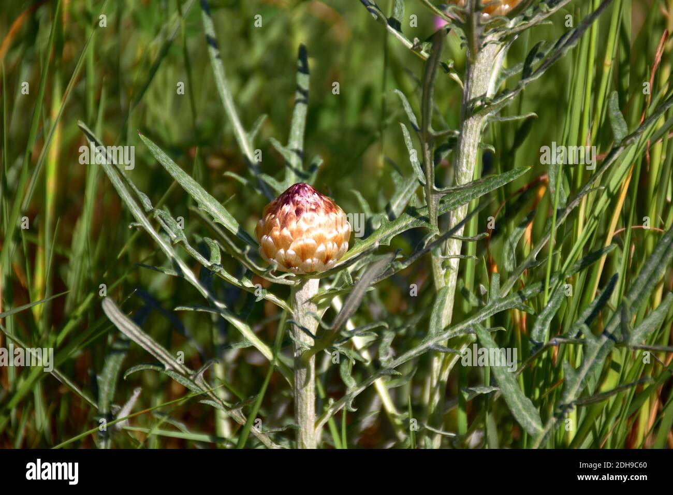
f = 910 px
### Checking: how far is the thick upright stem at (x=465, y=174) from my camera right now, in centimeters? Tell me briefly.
Approximately 39.9 cm.

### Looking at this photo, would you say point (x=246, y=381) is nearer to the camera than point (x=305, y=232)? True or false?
false

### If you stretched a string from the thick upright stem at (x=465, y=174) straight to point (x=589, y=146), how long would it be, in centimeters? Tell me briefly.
It's about 7.7 cm.

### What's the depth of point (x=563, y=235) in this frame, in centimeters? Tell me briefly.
44.0 cm, roughly.

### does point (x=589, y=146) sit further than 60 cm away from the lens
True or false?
false

